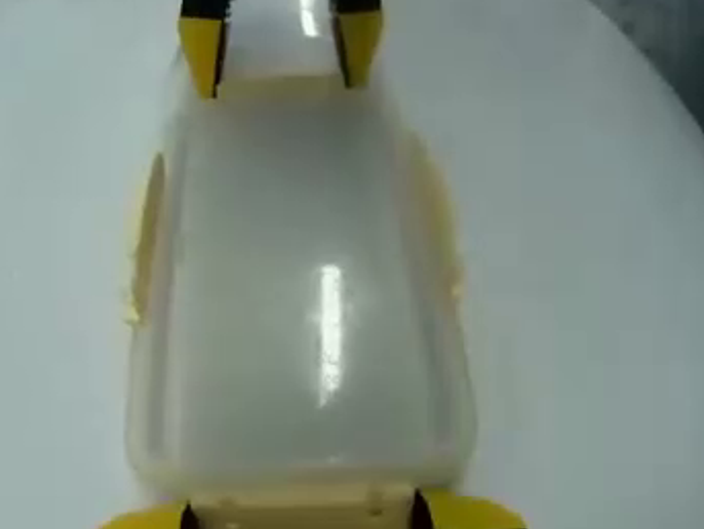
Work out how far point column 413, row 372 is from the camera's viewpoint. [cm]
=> 13.3 centimeters.
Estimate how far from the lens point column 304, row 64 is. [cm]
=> 22.7 centimeters.
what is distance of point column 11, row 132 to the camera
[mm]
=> 199 millimeters.
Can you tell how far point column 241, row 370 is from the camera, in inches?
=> 5.1 inches.
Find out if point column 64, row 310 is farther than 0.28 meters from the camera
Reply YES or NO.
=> NO.
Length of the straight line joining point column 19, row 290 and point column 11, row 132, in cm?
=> 12.7 centimeters.
